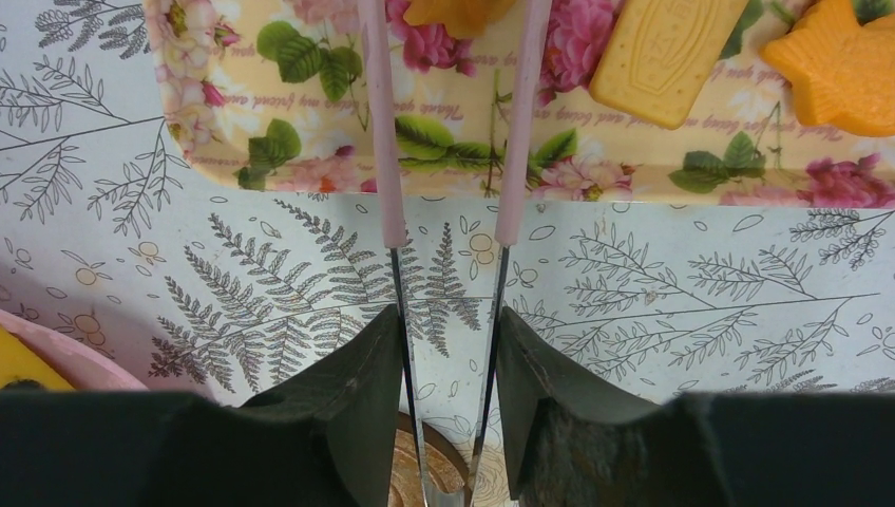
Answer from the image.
- To approach the orange sweet at [834, 55] from its side facing toward the gripper, should you come in from the right or left, in the camera's view?
- left
- Which side edge of the image is the orange sweet at [834, 55] close to, left or right?
- right
